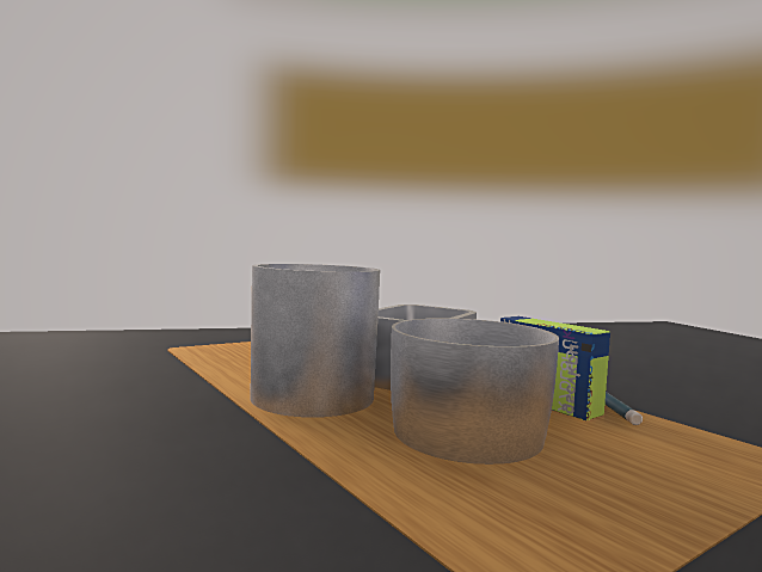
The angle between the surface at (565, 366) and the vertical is 0°.
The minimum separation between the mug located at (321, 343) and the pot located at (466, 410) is 2.8 centimetres.
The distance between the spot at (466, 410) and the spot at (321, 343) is 11.8 centimetres.
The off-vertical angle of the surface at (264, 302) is 0°.
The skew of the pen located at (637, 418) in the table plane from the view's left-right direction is 90°.
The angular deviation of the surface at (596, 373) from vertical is 0°.
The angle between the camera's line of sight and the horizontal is 5°.
